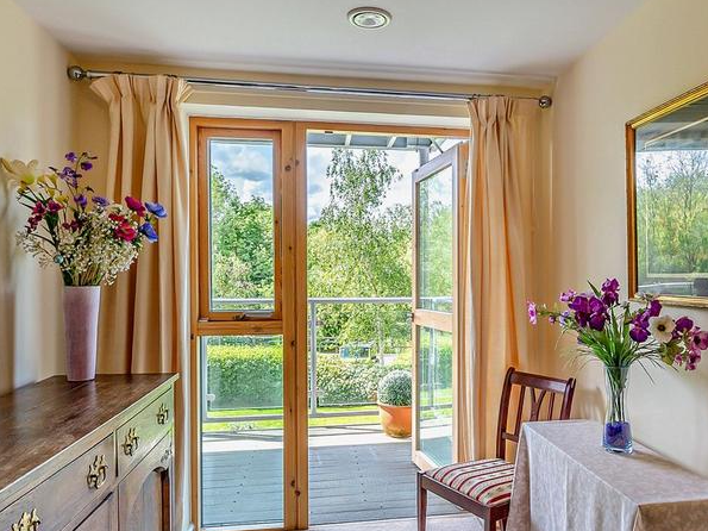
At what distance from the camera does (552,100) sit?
3075 mm

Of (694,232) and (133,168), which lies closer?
(694,232)

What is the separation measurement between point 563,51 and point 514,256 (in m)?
1.03

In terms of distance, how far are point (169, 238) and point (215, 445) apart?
116cm

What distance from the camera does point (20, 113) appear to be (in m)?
2.51

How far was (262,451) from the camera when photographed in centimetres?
332

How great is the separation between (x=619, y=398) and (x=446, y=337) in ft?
5.49

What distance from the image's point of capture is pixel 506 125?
10.0ft

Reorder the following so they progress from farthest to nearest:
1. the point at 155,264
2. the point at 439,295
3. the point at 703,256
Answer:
the point at 439,295
the point at 155,264
the point at 703,256

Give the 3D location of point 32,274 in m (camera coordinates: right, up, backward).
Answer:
(-1.25, -0.04, -2.60)

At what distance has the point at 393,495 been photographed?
11.9 feet

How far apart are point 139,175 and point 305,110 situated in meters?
0.85

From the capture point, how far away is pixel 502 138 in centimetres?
305

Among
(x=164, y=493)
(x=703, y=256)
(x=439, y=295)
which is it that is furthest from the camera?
(x=439, y=295)

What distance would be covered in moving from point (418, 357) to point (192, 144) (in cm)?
185

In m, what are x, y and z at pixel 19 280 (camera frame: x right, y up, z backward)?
(-1.24, -0.06, -2.48)

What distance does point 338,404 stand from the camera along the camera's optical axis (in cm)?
521

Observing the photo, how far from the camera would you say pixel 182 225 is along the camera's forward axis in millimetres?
2984

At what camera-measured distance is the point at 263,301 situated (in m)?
3.30

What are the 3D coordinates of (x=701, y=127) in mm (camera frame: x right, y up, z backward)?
(1124, 448, -1759)

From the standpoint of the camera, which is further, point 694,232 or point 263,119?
point 263,119

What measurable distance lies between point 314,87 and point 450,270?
49.8 inches

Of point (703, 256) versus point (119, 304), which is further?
point (119, 304)
